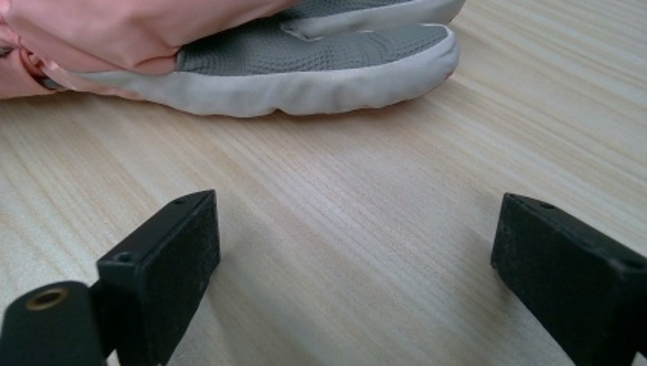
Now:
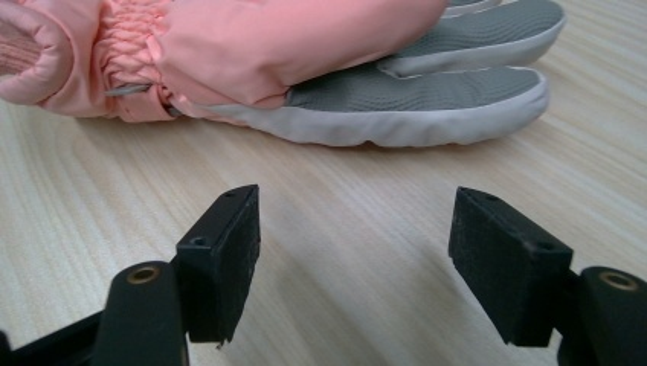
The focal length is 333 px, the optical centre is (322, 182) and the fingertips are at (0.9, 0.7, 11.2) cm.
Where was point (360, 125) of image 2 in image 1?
[262, 90]
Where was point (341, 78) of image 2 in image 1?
[239, 40]
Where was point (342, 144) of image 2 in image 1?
[248, 113]
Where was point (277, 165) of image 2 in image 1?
[180, 142]
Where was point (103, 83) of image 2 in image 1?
out of view
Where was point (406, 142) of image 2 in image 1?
[316, 108]
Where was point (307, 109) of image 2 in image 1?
[203, 74]
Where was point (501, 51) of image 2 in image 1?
[411, 9]
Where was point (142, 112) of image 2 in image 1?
[8, 84]
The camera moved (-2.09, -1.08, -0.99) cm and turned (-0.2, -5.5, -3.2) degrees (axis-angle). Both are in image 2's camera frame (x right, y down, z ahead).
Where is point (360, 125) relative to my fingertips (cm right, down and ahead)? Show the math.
In image 1: (262, 90)
Lens distortion: small
With the camera's turn undone = (262, 90) rotated by (0.2, 5.5, 3.2) degrees = (300, 88)
Parallax in x = 300 - 360 = -60 px
Pixels from centre = 300 - 322 = -22 px
Depth = (focal length * move right - pixels from centre * move ahead) / parallax = (333 * (-2.09) - (-22) * (-0.99)) / (-60) = (-695.97 - 21.78) / (-60) = -717.75 / (-60) = 12.0 cm
Right of the camera = (x - centre x) * depth / focal length = (360 - 322) * 12.0 / 333 = 1.4 cm
Down from the camera = (y - centre y) * depth / focal length = (125 - 182) * 12.0 / 333 = -2.1 cm
From the fingertips = (right, down, depth) - fingertips = (1.4, -2.1, 12.0) - (0.9, 0.7, 11.2) = (0.5, -2.8, 0.8) cm
Would the fingertips close on that exact spot? no
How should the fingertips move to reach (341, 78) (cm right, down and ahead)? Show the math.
In image 1: (239, 40)
Lens distortion: small
With the camera's turn undone = (239, 40) rotated by (0.2, 5.5, 3.2) degrees = (280, 38)
Parallax in x = 280 - 341 = -61 px
Pixels from centre = 280 - 322 = -42 px
Depth = (focal length * move right - pixels from centre * move ahead) / parallax = (333 * (-2.09) - (-42) * (-0.99)) / (-61) = (-695.97 - 41.58) / (-61) = -737.55 / (-61) = 12.1 cm
Right of the camera = (x - centre x) * depth / focal length = (341 - 322) * 12.1 / 333 = 0.7 cm
Down from the camera = (y - centre y) * depth / focal length = (78 - 182) * 12.1 / 333 = -3.8 cm
From the fingertips = (right, down, depth) - fingertips = (0.7, -3.8, 12.1) - (0.9, 0.7, 11.2) = (-0.2, -4.5, 0.9) cm
Would the fingertips close on that exact spot? no
